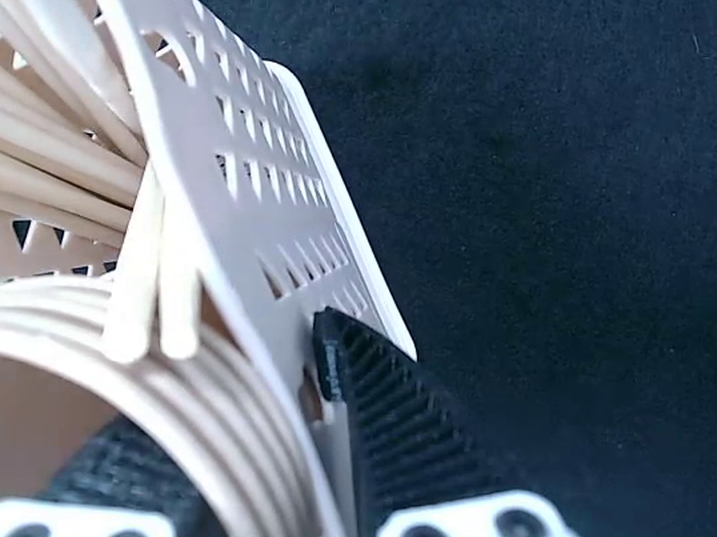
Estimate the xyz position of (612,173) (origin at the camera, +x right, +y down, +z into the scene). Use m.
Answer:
(0.085, -0.032, 0.206)

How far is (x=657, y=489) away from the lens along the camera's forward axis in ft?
0.730

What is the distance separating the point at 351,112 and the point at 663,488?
0.171 m

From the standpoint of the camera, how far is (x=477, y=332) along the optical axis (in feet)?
0.710

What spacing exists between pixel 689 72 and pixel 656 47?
0.045 feet

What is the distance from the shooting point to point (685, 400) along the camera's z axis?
8.56 inches

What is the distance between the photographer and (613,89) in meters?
0.202

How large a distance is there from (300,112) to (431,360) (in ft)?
0.322

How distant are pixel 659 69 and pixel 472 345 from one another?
0.110m

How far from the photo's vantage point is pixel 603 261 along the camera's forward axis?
8.31 inches

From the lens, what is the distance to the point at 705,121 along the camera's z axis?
0.203m

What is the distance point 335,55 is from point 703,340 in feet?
0.520

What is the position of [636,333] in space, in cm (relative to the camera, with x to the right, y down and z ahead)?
(9.5, 2.2, 21.4)

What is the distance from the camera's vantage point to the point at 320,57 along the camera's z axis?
20.4 centimetres

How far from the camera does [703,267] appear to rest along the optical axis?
0.210 metres

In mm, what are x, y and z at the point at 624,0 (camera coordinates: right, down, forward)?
(86, -87, 198)

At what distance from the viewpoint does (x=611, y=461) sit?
0.222 m

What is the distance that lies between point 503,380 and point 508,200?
2.50 inches
